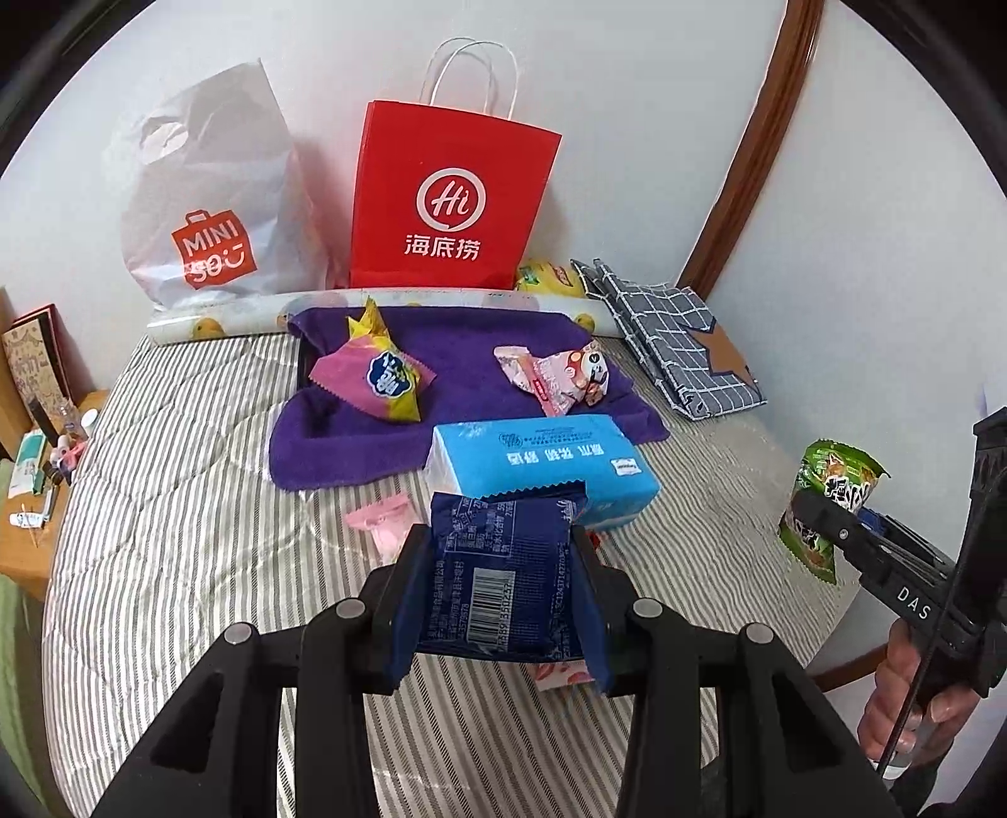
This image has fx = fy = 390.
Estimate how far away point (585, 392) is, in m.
0.375
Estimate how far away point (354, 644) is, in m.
0.066
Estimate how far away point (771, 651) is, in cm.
5.5
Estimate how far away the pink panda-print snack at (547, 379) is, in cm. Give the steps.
True size ≈ 10.2 cm
Edge pixels: (509, 381), (608, 378)
Apparent size = sqrt((608 - 509)^2 + (381 - 378)^2) = 99 px
Depth = focal length * true size / apparent size = 390 * 10.2 / 99 = 40.2 cm
